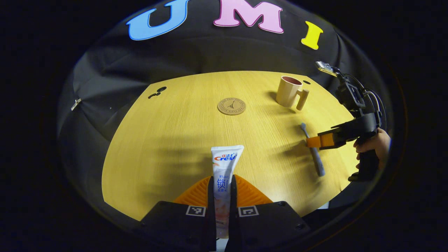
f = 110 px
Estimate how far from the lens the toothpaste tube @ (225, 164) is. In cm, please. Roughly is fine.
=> About 14 centimetres
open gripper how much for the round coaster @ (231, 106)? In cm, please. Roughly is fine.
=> About 9 centimetres
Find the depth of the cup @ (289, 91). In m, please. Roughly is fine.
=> About 0.29 metres
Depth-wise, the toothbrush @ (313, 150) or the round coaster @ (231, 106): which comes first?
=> The toothbrush
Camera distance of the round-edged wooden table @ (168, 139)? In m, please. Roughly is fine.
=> About 0.27 metres
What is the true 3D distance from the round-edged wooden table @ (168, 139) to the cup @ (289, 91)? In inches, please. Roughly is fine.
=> About 16 inches
